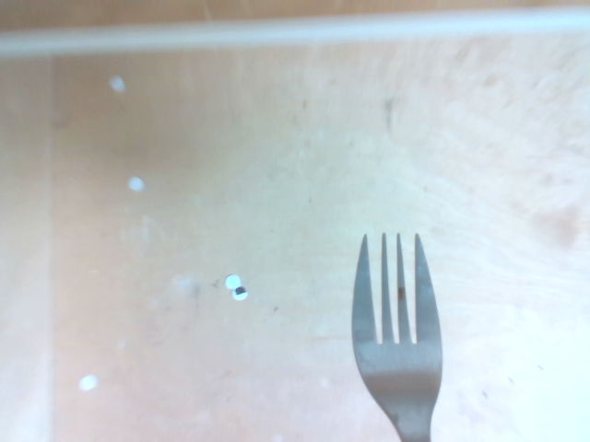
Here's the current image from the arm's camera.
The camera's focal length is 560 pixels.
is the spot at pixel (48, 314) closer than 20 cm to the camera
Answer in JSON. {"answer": false}
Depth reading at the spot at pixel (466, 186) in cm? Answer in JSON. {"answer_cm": 34.0}
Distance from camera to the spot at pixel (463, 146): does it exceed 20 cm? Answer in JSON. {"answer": true}
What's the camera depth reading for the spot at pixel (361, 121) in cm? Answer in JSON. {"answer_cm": 33.7}
